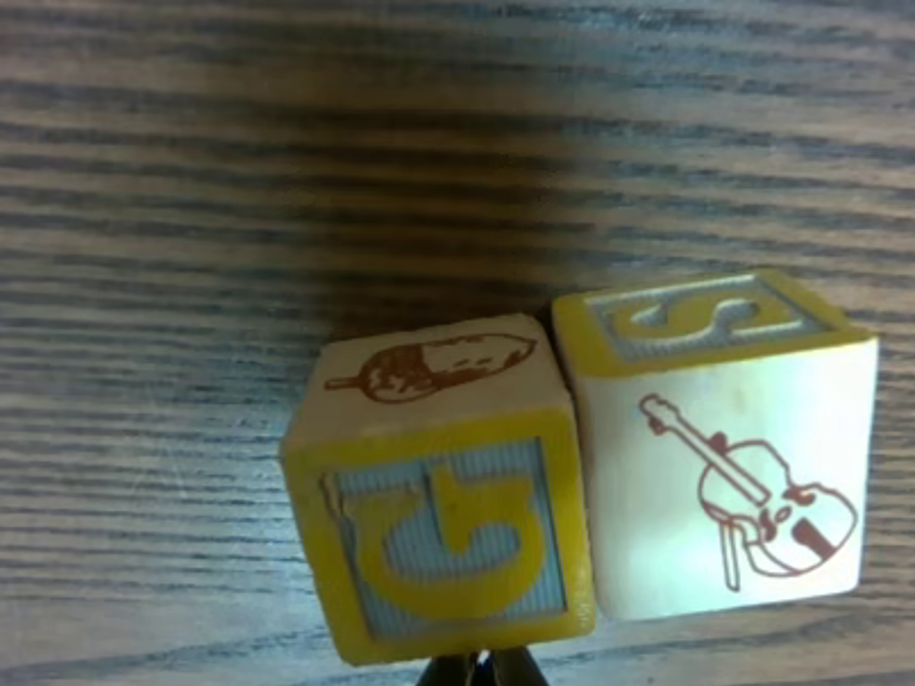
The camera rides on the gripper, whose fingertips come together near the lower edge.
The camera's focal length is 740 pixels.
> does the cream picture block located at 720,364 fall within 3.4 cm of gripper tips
No.
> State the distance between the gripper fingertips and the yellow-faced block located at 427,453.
Roughly 3.8 cm.
